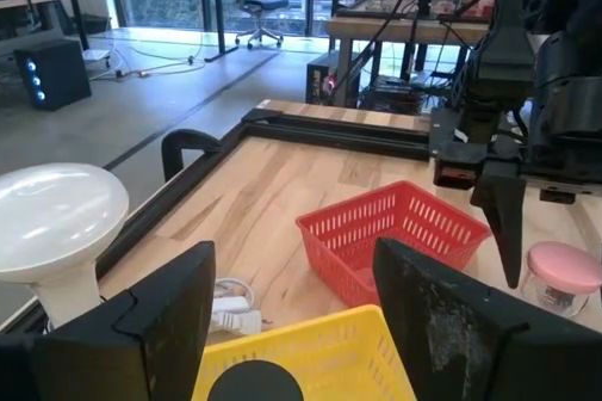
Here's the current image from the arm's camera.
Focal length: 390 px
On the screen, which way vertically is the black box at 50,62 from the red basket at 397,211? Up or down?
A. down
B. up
B.
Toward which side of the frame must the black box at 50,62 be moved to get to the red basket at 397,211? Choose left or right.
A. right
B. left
A.
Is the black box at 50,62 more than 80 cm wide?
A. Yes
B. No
B.
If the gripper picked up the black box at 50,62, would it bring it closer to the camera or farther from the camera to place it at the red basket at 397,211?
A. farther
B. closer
B.
